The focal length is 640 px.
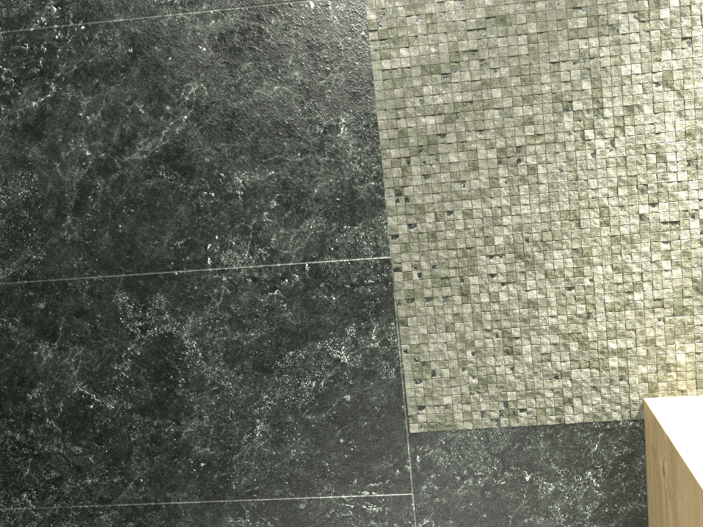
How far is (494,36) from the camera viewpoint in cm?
129

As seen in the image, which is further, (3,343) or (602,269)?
(3,343)

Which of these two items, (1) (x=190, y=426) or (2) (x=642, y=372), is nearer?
(2) (x=642, y=372)

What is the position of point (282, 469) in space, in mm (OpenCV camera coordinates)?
(-156, 477, 1530)

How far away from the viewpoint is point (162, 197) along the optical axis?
1495mm

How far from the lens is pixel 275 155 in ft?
4.67

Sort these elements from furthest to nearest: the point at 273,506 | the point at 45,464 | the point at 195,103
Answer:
the point at 45,464 → the point at 273,506 → the point at 195,103

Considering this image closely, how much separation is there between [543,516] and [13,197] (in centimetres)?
140

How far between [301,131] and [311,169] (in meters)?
0.08

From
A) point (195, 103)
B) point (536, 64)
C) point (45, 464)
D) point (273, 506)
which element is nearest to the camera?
point (536, 64)

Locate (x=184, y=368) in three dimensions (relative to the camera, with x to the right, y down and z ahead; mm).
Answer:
(-377, 239, 1545)

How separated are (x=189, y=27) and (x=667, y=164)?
1046 mm

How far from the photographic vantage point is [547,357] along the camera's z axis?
1.36 meters

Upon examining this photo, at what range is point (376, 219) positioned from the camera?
1397mm

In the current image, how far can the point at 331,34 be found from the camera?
1.36 m

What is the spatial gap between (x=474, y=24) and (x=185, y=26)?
62 cm

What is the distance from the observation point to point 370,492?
149 centimetres

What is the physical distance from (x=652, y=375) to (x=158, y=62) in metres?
1.26

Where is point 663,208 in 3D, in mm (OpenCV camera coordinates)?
(646, -114, 1258)

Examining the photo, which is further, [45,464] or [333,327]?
[45,464]

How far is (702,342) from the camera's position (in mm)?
1279

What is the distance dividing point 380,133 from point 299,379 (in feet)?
1.90

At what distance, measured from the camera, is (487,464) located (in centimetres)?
142
